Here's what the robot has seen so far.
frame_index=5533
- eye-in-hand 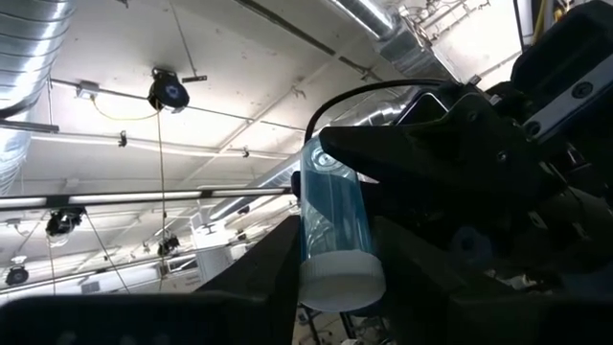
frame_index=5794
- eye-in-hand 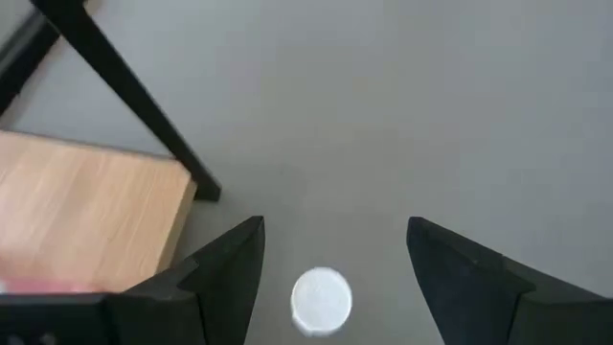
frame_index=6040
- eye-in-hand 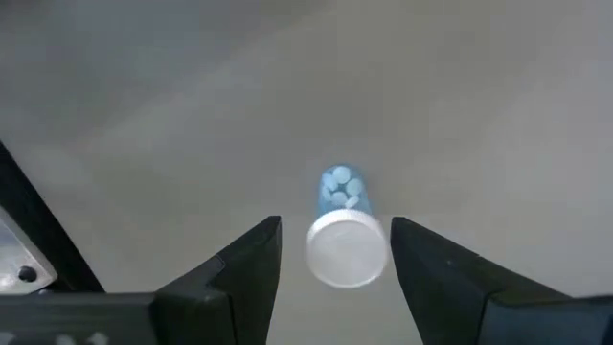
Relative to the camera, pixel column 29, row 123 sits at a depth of sixteen centimetres.
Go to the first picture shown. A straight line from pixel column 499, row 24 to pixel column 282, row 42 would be two hundred sixteen centimetres long.
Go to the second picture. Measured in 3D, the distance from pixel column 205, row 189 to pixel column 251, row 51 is fifteen centimetres.
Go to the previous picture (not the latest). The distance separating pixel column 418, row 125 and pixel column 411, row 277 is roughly twelve centimetres.
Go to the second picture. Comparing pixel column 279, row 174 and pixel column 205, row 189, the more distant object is pixel column 279, row 174.
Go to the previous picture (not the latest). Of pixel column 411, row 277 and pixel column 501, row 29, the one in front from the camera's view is pixel column 411, row 277.
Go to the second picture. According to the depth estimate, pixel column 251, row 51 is twenty-eight centimetres from the camera.
